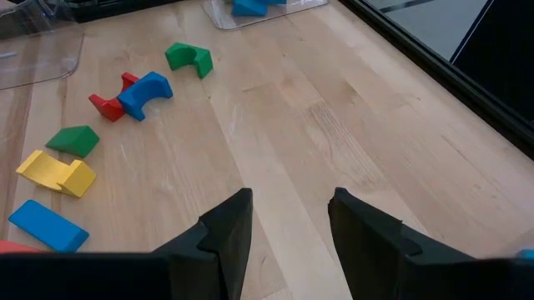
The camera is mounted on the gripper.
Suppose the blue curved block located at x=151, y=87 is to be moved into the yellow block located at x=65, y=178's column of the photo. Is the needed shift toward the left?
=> Yes.
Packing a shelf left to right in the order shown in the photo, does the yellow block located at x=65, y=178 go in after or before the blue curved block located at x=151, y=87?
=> Before.
